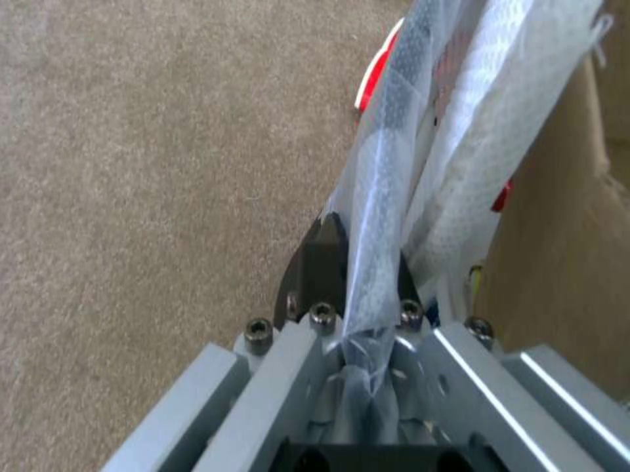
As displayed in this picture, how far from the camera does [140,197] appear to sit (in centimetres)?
34.0

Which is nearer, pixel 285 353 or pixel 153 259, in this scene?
pixel 285 353

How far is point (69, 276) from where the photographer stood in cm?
30.0

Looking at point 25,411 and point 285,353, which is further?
point 25,411

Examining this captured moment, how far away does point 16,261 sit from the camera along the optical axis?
0.29m

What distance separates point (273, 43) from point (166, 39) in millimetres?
140

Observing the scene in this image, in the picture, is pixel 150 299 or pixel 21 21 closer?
pixel 150 299

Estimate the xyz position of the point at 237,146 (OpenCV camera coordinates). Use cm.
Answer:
(-9.2, -8.3, 38.8)

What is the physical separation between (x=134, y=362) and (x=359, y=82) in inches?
15.24

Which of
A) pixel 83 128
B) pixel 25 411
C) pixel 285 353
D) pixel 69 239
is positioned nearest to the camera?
pixel 285 353

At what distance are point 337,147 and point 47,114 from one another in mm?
330

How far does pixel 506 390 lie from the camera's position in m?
0.07

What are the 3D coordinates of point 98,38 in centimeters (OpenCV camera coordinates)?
(-26.5, -18.5, 38.9)

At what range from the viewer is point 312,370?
0.279ft

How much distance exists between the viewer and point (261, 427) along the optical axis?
63 millimetres

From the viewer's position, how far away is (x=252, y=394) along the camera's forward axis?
70mm

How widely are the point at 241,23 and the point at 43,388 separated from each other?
0.39 metres

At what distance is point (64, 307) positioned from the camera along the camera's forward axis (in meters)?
0.29

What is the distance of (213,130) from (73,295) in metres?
0.20

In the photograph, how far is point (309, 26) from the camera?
479mm

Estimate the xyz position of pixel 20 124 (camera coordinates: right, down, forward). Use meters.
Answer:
(-0.310, -0.091, 0.335)

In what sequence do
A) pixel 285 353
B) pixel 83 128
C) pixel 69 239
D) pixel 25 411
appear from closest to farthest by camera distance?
pixel 285 353 → pixel 25 411 → pixel 69 239 → pixel 83 128

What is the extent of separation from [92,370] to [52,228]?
0.12 meters
